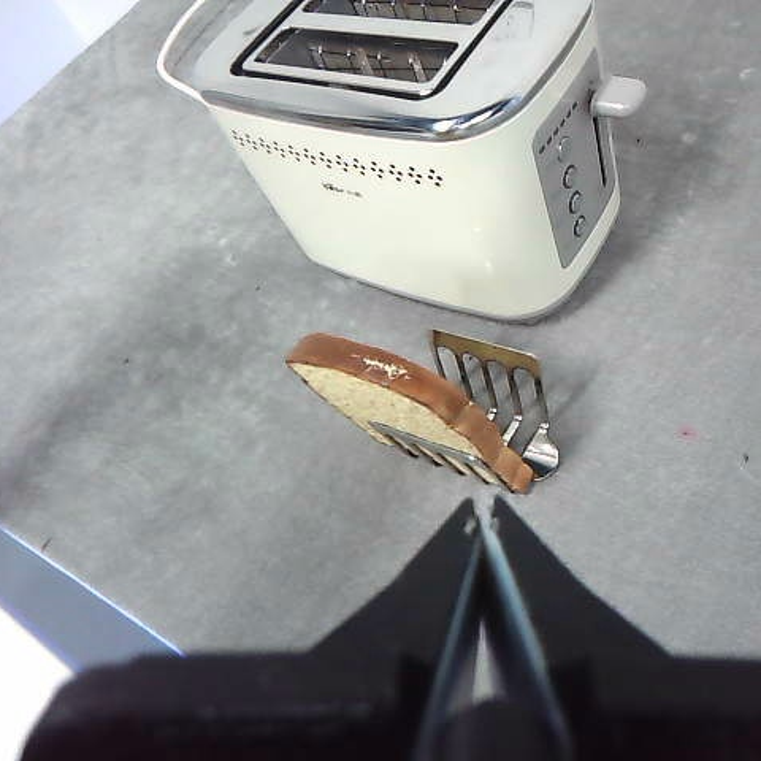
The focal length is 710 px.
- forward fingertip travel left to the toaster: 286 mm.
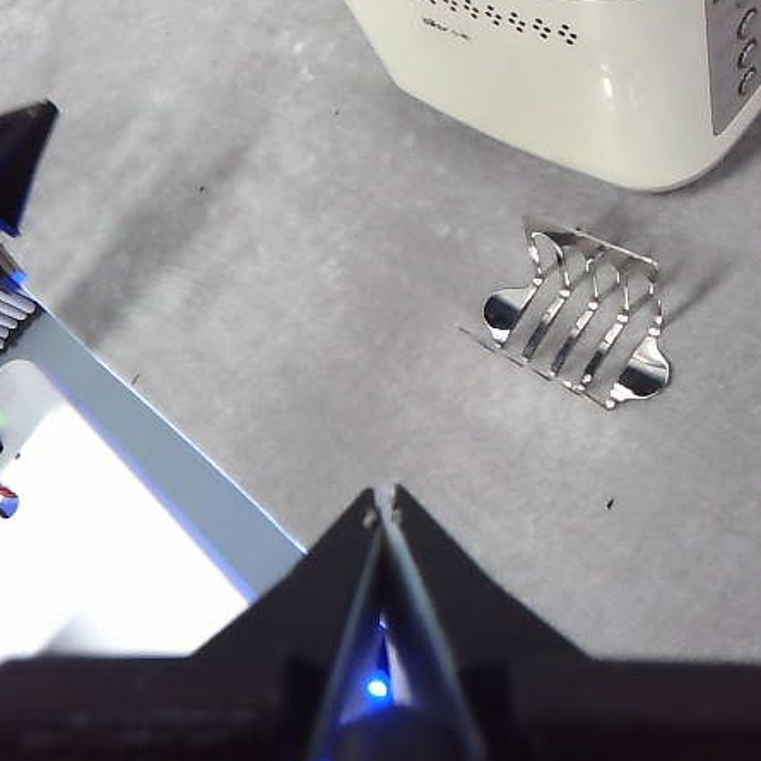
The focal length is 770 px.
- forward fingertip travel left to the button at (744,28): 271 mm.
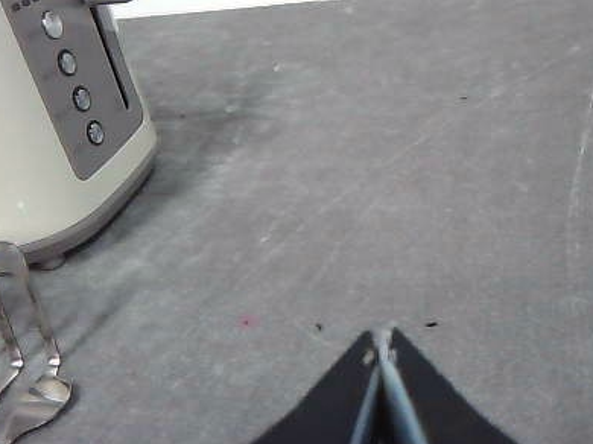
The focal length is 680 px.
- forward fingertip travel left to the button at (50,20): 260 mm.
